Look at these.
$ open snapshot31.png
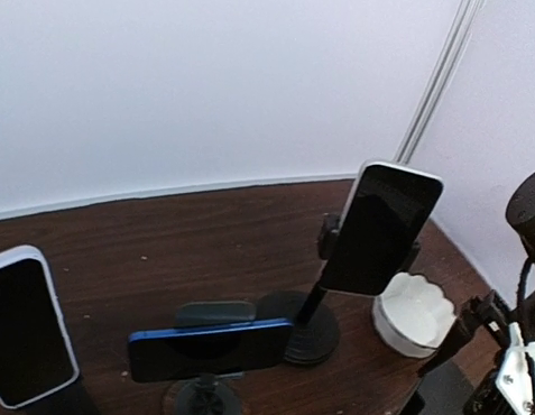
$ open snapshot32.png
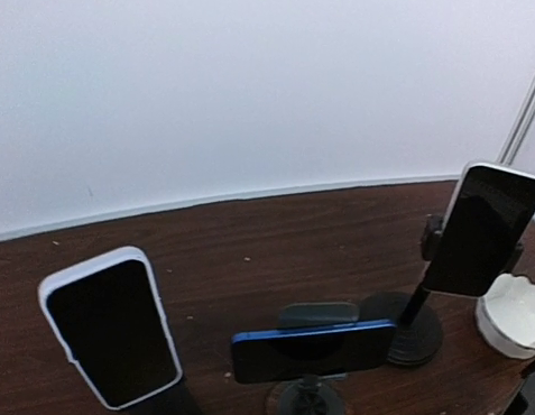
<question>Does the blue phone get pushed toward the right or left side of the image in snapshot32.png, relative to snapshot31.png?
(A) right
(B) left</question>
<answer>A</answer>
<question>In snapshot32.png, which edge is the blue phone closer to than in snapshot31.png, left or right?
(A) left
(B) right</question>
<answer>B</answer>
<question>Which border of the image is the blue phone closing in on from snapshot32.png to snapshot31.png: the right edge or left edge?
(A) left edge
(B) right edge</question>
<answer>A</answer>
